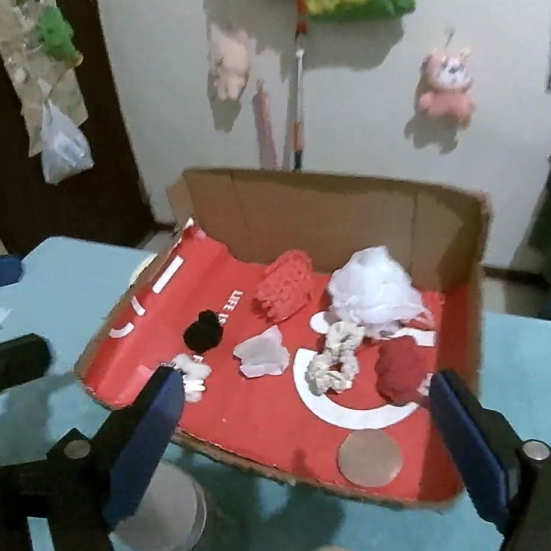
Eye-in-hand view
Input: Suppose the cream scrunchie at pixel (337, 360) and the black scrunchie at pixel (203, 334) switched positions. On which side of the black scrunchie at pixel (203, 334) would the cream scrunchie at pixel (337, 360) then be, left or right?
Output: left
Input: If someone who confuses left with right were asked to point at the object on the right here, which would they point at, the black scrunchie at pixel (203, 334) or the cream scrunchie at pixel (337, 360)?
Output: the black scrunchie
